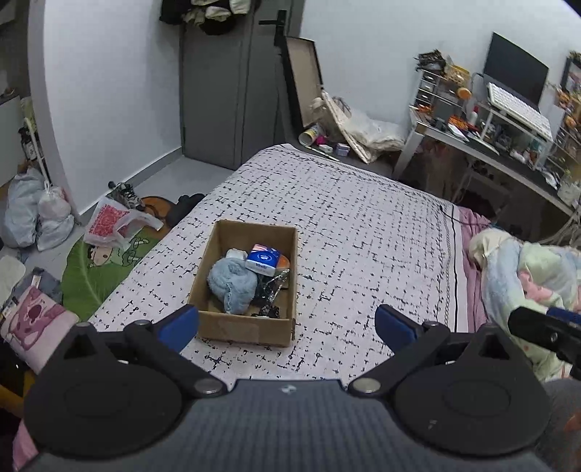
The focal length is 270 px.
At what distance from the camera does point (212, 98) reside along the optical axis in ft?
4.76

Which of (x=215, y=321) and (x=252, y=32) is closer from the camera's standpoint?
(x=215, y=321)

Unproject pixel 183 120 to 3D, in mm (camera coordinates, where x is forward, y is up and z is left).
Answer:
(1632, 838, 721)

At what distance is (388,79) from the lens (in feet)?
3.41

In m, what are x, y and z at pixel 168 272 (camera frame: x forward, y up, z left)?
(0.494, -0.059, 0.234)

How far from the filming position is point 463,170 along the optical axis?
101.6cm

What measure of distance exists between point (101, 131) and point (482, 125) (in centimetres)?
177.1

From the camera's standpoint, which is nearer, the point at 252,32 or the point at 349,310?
the point at 349,310

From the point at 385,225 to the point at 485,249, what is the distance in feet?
0.93

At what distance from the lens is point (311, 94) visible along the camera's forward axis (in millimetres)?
1086

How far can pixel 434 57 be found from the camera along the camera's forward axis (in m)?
0.83

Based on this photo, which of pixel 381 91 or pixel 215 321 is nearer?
pixel 215 321

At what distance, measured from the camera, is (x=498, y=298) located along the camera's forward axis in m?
0.44

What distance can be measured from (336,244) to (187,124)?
1.54 m

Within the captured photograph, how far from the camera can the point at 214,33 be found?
1.10 m

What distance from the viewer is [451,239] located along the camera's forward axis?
2.199ft

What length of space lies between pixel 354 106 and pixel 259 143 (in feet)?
2.03

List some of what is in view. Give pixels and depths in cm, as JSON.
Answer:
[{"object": "grey floor", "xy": [181, 170], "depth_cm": 165.1}]
